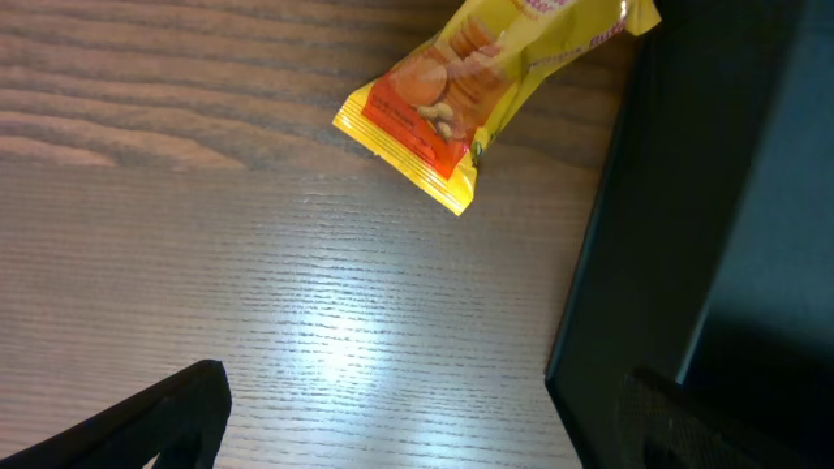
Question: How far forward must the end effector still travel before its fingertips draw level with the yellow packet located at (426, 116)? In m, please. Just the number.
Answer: 0.09

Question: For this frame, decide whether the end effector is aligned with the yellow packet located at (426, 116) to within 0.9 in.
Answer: no

